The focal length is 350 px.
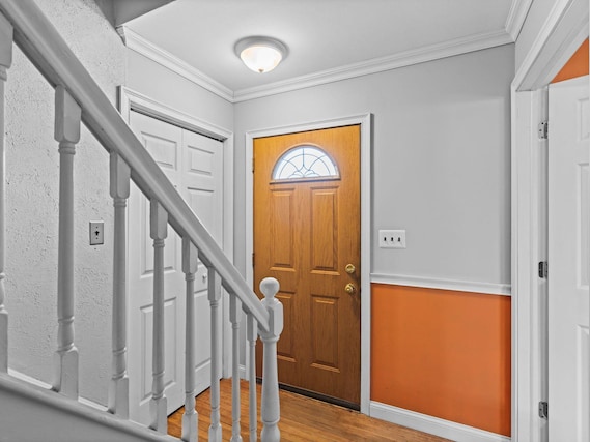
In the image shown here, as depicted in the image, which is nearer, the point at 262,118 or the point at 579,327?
the point at 579,327

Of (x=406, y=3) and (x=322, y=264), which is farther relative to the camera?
(x=322, y=264)

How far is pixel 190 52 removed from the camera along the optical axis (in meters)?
2.15

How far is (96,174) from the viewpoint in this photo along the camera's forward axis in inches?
65.3

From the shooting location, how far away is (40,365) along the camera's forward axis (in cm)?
140

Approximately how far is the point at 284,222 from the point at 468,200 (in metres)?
1.21

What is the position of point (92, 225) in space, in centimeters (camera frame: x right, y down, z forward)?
(-95, 2, 164)

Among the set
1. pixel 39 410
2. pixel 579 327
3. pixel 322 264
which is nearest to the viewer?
pixel 39 410

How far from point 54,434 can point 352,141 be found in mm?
2112

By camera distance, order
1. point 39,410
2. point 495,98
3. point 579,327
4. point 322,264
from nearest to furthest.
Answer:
point 39,410 < point 579,327 < point 495,98 < point 322,264

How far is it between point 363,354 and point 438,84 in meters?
1.75

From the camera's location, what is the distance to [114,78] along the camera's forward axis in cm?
180

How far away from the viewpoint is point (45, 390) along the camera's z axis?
0.64 m

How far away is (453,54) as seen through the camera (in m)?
2.08

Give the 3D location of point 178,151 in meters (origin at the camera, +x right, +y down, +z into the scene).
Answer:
(-0.77, -0.46, 2.32)

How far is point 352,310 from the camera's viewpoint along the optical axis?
7.75ft

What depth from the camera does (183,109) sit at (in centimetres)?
233

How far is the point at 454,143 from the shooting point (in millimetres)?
2079

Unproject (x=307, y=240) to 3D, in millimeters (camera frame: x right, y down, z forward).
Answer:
(87, 140, 2509)

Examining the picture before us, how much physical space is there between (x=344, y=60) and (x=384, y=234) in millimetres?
1152

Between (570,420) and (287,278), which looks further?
(287,278)

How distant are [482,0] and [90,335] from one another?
244 centimetres

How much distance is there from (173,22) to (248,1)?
0.44 meters
